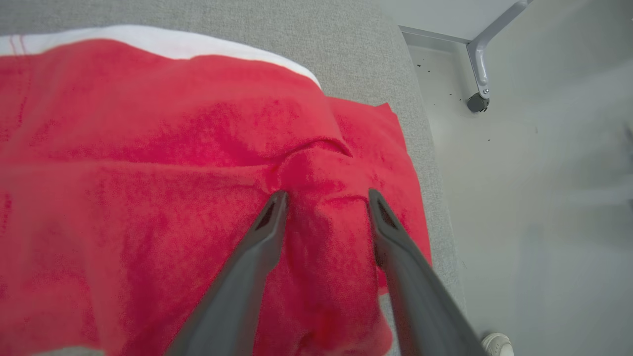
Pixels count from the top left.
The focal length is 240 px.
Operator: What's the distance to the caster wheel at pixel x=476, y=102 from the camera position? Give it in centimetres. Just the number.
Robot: 71.8
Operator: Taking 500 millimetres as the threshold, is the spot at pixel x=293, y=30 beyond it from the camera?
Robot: no
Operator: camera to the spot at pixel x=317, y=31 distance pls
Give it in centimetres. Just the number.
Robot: 23.0
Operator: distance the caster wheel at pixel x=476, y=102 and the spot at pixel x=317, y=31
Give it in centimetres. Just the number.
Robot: 68.7
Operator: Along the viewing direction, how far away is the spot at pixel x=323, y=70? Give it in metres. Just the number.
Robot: 0.218
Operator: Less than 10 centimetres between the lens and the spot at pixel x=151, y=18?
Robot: no
